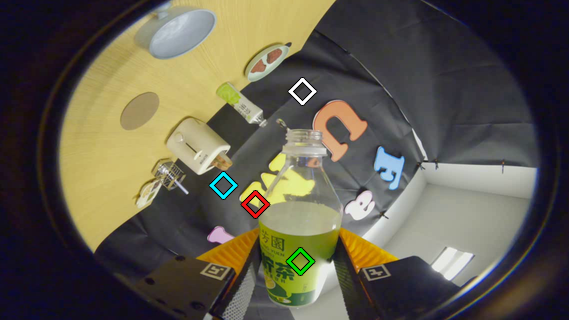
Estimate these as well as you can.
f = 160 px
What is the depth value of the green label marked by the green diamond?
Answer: roughly 8.8cm
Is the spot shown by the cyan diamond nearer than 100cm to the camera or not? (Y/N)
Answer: Y
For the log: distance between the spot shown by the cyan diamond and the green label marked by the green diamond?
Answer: roughly 74.6cm
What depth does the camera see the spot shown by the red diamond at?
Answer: roughly 83.2cm
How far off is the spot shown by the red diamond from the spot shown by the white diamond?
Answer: roughly 72.3cm
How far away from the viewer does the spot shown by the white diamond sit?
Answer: roughly 75.4cm
